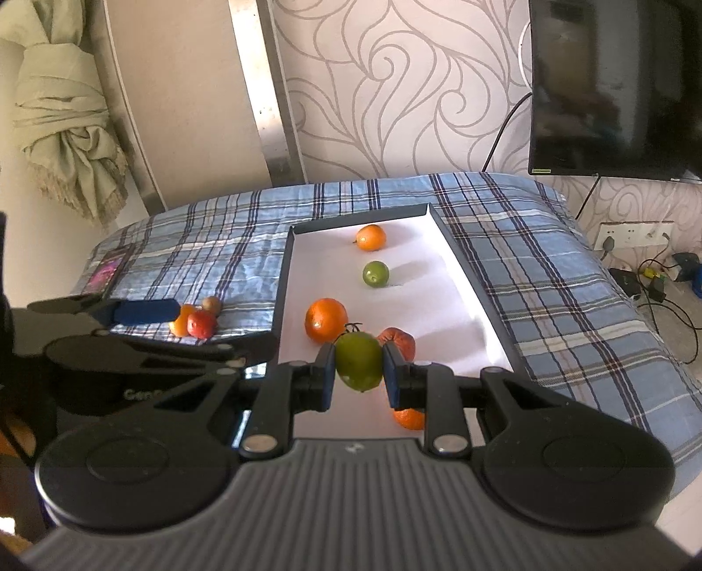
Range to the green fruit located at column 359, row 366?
12.7 cm
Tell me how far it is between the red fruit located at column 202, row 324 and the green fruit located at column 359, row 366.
23.5 cm
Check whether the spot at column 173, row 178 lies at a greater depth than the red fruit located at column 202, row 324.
Yes
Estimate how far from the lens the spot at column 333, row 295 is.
33.4 cm
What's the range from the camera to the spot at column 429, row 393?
7.7 cm
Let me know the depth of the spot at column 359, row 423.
21.9 cm
